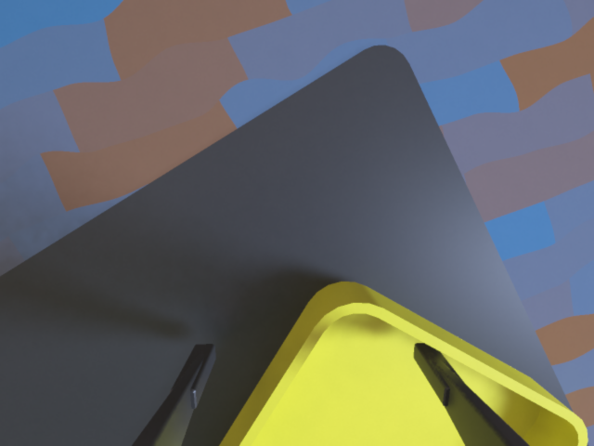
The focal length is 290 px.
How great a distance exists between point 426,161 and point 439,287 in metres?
0.062

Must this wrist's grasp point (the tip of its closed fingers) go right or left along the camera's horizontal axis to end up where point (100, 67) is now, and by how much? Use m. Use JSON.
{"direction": "left", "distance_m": 0.088}

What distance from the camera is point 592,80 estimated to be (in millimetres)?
130

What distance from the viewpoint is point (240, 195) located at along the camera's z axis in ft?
0.424

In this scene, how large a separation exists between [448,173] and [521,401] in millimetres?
131

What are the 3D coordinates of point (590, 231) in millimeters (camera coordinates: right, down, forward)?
(146, 4, 143)

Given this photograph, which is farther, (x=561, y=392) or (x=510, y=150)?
(x=561, y=392)

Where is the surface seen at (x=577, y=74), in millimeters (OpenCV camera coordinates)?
(126, -66, 129)

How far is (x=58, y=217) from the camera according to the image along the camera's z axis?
0.126m

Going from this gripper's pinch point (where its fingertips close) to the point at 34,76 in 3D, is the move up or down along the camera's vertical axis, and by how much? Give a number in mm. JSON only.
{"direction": "up", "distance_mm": 117}

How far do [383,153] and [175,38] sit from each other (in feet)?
0.326

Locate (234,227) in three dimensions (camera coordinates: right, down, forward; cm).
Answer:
(-2.9, 0.2, 13.1)

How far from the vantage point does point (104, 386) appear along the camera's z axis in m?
0.141

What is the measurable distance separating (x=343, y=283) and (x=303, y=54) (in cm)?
10.3

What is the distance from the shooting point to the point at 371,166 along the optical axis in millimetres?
130

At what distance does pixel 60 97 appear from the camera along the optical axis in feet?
0.387

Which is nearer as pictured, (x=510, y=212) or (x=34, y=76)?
(x=34, y=76)

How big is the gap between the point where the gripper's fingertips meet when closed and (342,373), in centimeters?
2.6

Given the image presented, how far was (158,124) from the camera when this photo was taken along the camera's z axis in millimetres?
122

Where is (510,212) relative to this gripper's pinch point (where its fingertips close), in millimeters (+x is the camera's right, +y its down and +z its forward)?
(94, -63, 8)

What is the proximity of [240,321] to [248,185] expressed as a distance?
6.6cm

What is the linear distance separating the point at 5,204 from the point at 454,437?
0.810ft

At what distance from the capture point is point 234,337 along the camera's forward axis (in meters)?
0.141

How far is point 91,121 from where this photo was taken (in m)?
0.120
